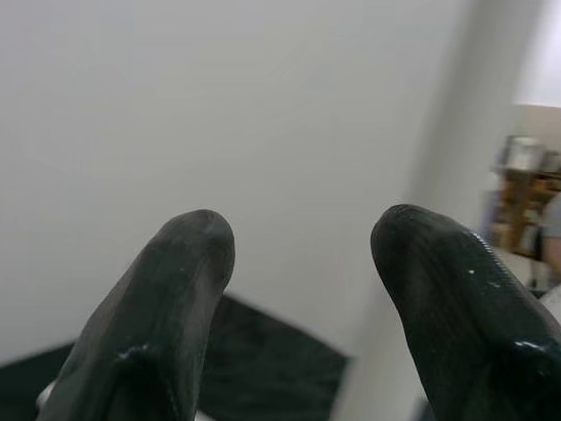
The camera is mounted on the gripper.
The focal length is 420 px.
### How far from the camera would you say the surface at 452,314 is?
(A) 65 mm
(B) 37 mm
(A) 65 mm

### Please tell me whether the surface at 399,225 or the surface at 198,374 is farther from the camera.
(A) the surface at 198,374
(B) the surface at 399,225
(B) the surface at 399,225

### What's the distance from my viewpoint to the surface at 472,258?
(A) 69 mm
(B) 49 mm
(A) 69 mm

### How far away does the surface at 154,242 sit from the point where this was shot?
(A) 77 mm
(B) 352 mm
(C) 165 mm
(D) 752 mm
(A) 77 mm

### Distance of the surface at 211,214 from the lens?
(A) 93 mm
(B) 417 mm
(C) 197 mm
(A) 93 mm

### What's the depth of the surface at 199,348 in this frame?
(A) 113 mm
(B) 71 mm
(C) 45 mm
(D) 179 mm
(B) 71 mm

